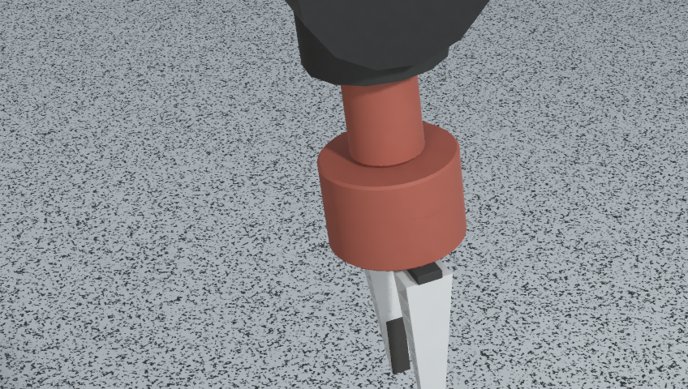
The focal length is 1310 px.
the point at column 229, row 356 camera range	2.26 m
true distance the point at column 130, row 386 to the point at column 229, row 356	0.18 m
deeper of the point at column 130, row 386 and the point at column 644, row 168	the point at column 644, row 168
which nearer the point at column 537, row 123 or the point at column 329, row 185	the point at column 329, row 185
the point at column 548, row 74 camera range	3.31 m
